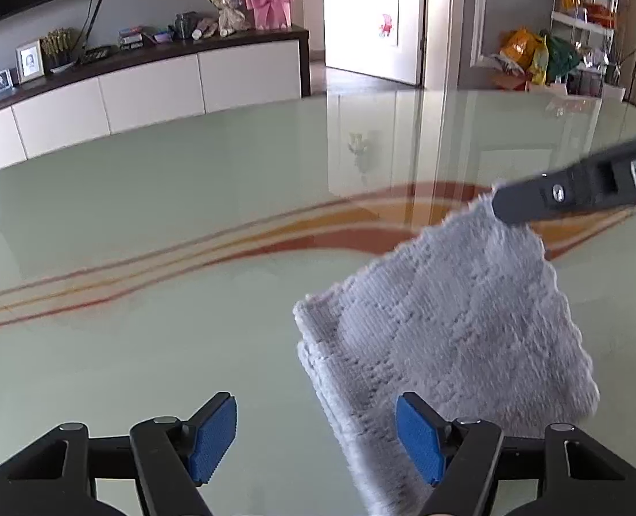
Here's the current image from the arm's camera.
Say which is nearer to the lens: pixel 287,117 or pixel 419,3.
It looks like pixel 287,117 is nearer.
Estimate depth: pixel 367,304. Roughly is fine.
7 inches from the camera.
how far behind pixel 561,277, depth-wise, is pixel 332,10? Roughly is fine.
By about 86 inches.
